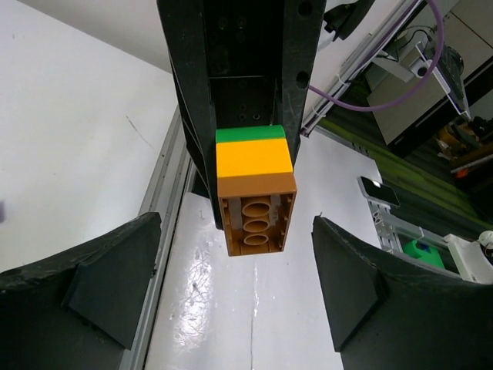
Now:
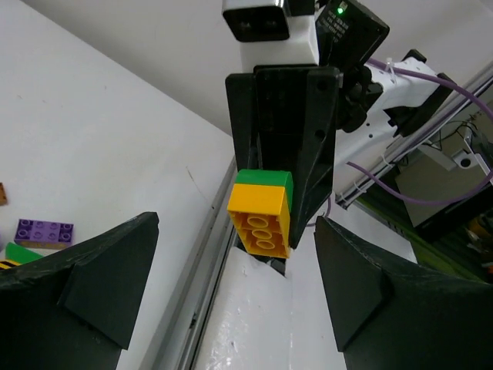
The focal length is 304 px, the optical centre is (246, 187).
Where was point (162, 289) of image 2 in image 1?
hidden
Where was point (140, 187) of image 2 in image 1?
[75, 146]
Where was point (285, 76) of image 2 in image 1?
moved
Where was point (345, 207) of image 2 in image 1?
[307, 135]
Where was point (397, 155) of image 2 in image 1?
[352, 72]
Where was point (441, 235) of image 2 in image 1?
[413, 149]
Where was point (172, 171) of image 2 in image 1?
[111, 123]
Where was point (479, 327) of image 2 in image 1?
on the gripper
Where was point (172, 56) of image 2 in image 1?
out of view
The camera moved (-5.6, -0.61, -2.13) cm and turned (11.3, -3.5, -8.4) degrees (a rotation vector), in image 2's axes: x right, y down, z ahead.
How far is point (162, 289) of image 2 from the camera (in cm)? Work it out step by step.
In image 1: hidden, so can't triangulate
Estimated depth ~ 44.9 cm
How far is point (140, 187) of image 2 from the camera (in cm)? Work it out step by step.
In image 1: (75, 146)
Lens distortion: small
Without the rotation = (75, 146) rotated by (-11.3, 3.5, 8.4) degrees = (104, 184)
Disparity in x = 104 - 140 = -36 px
Pixels from centre = 104 - 246 = -142 px
Depth = (focal length * move right - pixels from centre * move ahead) / disparity = (304 * (-5.6) - (-142) * (-2.13)) / (-36) = (-1702.4 - 302.46) / (-36) = -2004.86 / (-36) = 55.7 cm
